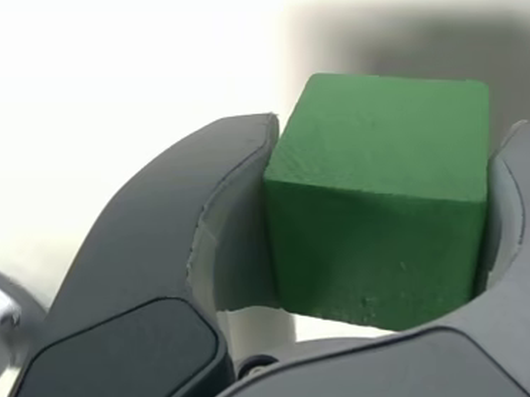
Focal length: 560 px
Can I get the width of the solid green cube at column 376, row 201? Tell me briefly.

I'd say 39 millimetres.

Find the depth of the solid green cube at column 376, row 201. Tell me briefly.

Maybe 96 millimetres.

